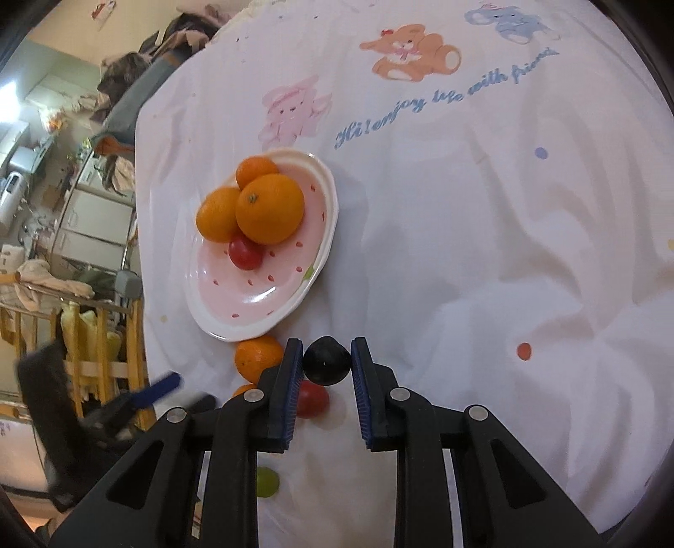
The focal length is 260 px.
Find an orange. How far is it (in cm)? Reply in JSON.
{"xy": [270, 206], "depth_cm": 19.8}
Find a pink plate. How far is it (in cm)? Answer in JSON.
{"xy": [232, 303], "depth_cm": 25.0}
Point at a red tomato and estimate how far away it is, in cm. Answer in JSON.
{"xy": [247, 253], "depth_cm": 23.0}
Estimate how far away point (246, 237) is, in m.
0.233
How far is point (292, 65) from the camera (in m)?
0.302
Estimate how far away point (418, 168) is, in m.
0.172
